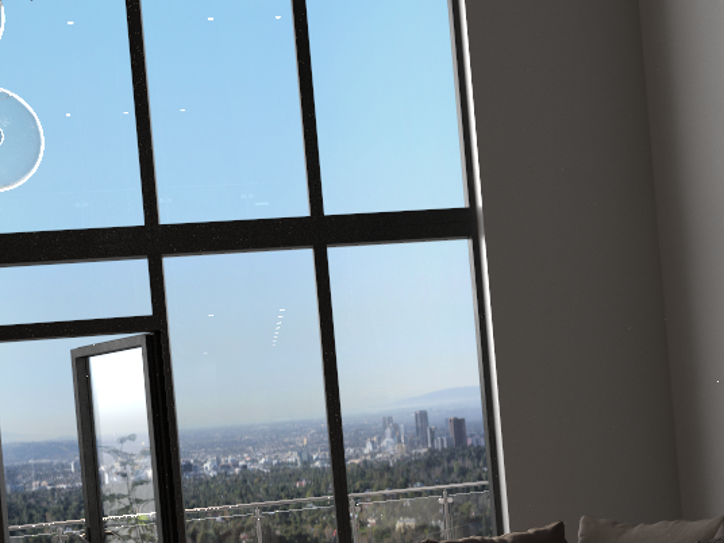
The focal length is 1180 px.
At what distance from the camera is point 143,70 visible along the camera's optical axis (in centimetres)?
639

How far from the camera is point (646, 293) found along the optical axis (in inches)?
249

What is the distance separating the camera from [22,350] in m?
23.4

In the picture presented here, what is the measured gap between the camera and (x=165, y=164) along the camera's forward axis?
21.2 feet

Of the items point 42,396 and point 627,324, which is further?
point 42,396

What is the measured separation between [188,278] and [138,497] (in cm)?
122

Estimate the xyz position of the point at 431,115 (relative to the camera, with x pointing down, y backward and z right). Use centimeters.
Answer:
(-84, -662, 39)

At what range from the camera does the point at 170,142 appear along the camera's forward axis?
6.47 metres

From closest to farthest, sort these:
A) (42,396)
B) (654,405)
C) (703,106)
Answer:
(703,106) < (654,405) < (42,396)

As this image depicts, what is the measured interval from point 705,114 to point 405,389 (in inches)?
83.0

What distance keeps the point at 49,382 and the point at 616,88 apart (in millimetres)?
18800

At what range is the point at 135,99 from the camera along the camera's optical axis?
6.37 meters

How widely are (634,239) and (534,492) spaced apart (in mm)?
1465

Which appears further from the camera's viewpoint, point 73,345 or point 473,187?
point 73,345

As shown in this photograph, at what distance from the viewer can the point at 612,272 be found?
20.7ft

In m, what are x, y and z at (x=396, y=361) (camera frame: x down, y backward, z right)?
(0.49, -6.42, 0.19)

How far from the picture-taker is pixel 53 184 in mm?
6380

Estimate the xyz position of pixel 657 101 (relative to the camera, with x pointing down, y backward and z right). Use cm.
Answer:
(-89, -631, 156)

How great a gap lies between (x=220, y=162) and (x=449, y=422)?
6.06ft

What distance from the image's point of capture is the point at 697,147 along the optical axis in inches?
227

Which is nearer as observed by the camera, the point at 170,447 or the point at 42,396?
the point at 170,447

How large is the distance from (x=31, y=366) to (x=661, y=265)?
18951 mm

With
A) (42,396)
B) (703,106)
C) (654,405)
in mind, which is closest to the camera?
(703,106)
